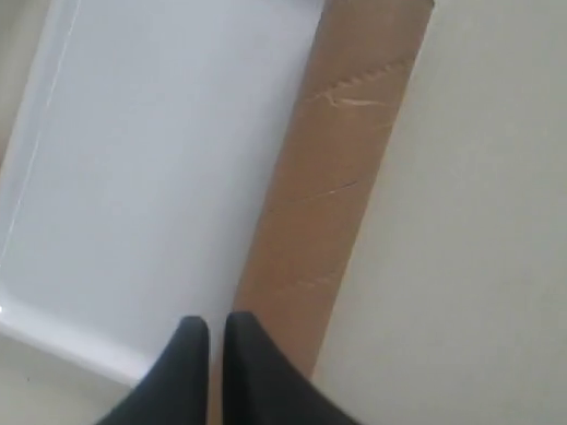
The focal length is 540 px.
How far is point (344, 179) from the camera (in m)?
0.235
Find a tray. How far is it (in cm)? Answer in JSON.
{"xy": [141, 162], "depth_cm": 30.5}
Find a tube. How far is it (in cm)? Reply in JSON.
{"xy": [337, 193], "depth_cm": 23.6}
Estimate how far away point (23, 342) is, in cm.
33.0
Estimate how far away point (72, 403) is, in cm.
32.9
